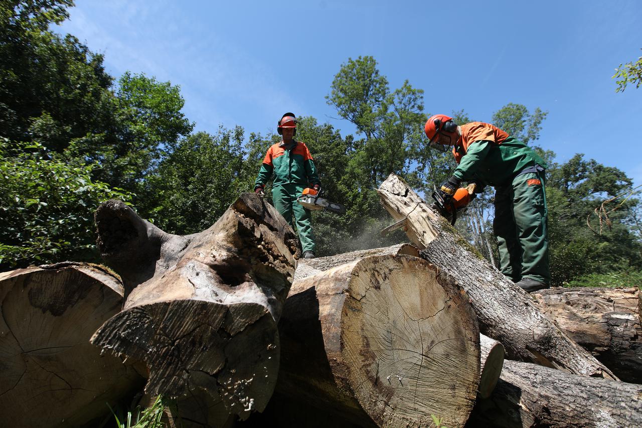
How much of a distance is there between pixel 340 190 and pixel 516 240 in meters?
19.3

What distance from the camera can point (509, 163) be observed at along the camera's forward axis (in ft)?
11.7

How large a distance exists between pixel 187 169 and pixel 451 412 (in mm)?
17309

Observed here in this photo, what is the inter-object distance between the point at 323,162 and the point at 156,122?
450 inches

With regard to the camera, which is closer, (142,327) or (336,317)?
(142,327)

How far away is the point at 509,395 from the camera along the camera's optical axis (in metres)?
1.77

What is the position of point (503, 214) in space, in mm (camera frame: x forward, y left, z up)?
(3852, -2061, -6)

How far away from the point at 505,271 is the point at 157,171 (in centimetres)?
1789

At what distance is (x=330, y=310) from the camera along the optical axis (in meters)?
1.37

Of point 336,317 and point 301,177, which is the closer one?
point 336,317

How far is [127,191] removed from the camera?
5.20 metres

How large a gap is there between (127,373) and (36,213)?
11.7ft

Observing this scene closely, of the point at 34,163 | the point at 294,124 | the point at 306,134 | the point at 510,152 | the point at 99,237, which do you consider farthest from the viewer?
the point at 306,134

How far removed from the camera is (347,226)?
21.8 meters

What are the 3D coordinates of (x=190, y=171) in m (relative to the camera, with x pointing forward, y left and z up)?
(17.05, 6.49, 2.10)

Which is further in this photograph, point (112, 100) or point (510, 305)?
point (112, 100)

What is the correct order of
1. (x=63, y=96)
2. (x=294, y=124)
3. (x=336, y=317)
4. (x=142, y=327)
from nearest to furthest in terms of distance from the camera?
1. (x=142, y=327)
2. (x=336, y=317)
3. (x=294, y=124)
4. (x=63, y=96)

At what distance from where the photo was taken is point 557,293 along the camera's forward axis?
106 inches

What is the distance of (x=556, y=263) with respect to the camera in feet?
50.6

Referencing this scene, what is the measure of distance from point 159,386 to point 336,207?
478cm

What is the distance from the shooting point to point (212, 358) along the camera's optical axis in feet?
3.43

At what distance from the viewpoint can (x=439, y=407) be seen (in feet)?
4.84

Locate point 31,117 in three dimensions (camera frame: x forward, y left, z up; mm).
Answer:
(11516, 9744, 3262)
